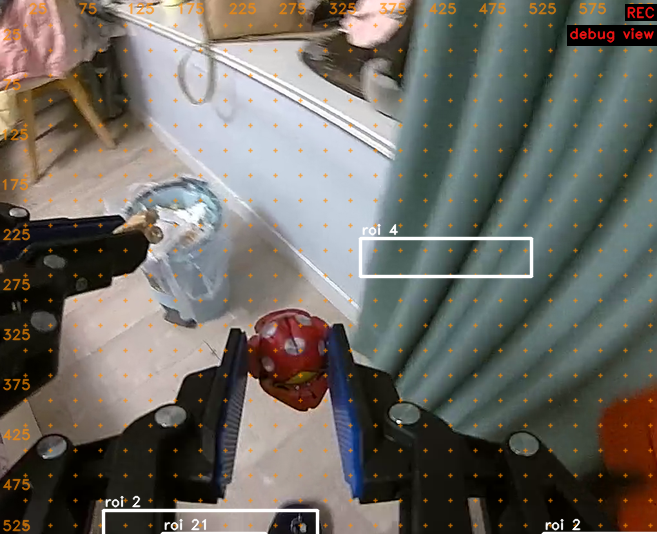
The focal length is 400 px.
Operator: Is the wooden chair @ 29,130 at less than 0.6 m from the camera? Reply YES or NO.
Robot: NO
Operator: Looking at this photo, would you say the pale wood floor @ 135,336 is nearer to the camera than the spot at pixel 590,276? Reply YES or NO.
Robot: NO
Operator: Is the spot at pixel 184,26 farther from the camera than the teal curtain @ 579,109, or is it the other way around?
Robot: the spot at pixel 184,26
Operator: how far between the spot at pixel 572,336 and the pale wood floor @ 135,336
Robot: 1.011 m
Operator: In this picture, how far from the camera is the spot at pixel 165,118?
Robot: 1.372 m
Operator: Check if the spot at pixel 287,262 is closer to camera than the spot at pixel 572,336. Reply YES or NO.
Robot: NO
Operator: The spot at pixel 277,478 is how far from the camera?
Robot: 0.814 m
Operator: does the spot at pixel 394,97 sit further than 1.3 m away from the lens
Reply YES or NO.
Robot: NO
